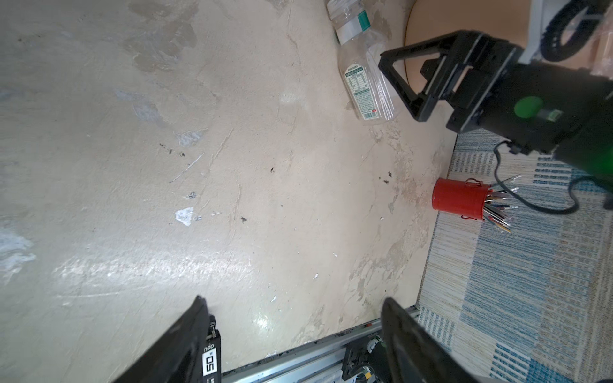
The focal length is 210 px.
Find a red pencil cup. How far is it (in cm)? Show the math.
Position in the image: (458, 197)
Edges: (456, 213), (462, 181)
Span in pixels = sqrt((462 - 456)^2 + (213 - 181)^2) = 33 px
Physical span: about 8.5 cm
Depth = focal length * physical span / span in pixels = 210 * 8.5 / 33 = 54.1 cm
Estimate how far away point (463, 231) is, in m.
0.66
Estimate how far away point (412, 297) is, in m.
0.64
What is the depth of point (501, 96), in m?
0.17
